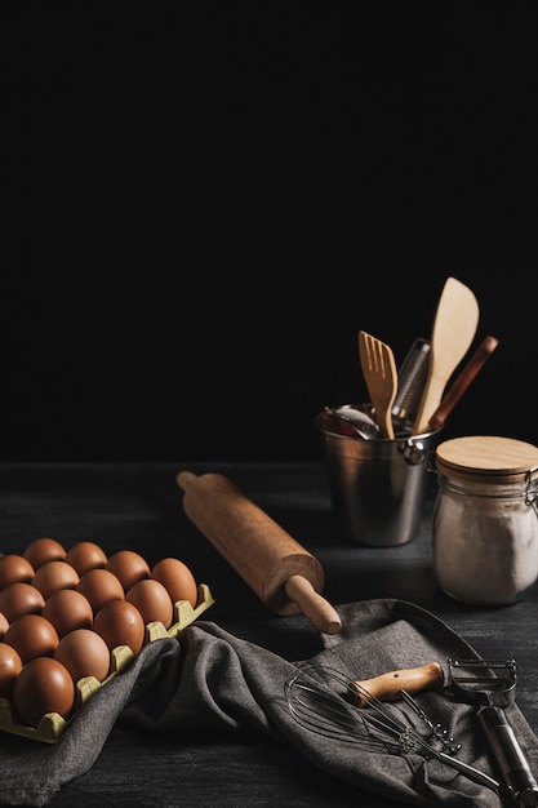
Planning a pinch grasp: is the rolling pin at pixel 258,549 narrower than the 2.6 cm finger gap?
Nope

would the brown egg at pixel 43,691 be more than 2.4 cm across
Yep

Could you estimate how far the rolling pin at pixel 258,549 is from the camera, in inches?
The depth is 55.8 in.

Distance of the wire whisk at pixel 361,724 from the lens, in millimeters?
Maybe 1195 mm.

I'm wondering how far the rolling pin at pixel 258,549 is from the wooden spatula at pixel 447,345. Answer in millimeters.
271 mm or so.

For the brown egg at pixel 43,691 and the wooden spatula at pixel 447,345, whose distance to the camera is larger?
The wooden spatula is more distant.

